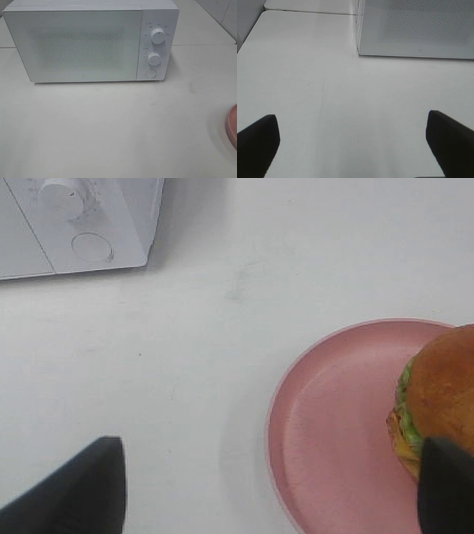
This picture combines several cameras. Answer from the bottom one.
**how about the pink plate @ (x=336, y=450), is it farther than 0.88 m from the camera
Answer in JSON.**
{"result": false}

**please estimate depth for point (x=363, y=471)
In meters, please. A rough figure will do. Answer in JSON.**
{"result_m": 0.37}

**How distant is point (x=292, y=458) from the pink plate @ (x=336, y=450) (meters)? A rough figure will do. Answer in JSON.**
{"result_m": 0.03}

